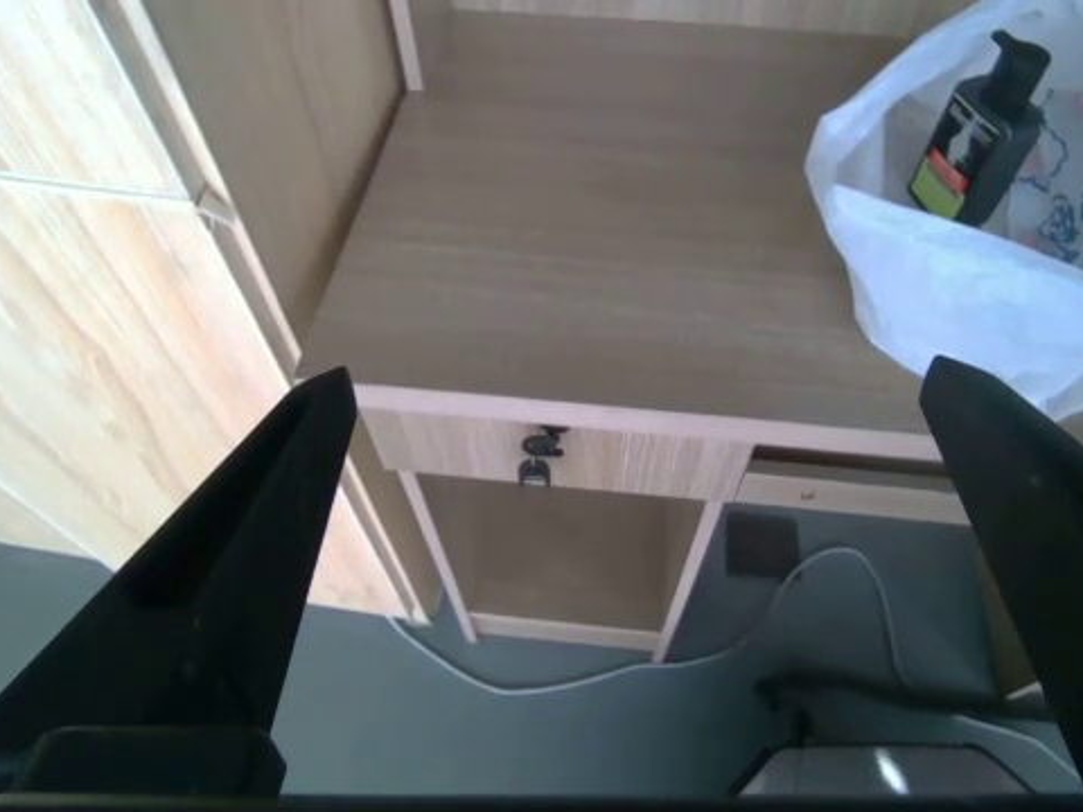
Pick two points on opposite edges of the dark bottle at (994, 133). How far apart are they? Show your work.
Real size ~ 6.4 cm
Opposite edges: (945, 109), (1028, 150)
Size in the image = sqrt((1028 - 945)**2 + (150 - 109)**2) = 93 px
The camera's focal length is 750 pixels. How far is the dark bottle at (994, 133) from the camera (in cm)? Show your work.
Distance = focal length * real size / size in the image = 750 * 6.4 / 93 = 51.6 cm
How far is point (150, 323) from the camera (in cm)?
55.1
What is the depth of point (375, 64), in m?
0.626
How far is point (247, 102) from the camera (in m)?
0.461
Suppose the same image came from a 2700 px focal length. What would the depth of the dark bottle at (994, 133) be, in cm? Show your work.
Distance = focal length * real size / size in the image = 2700 * 6.4 / 93 = 185.8 cm
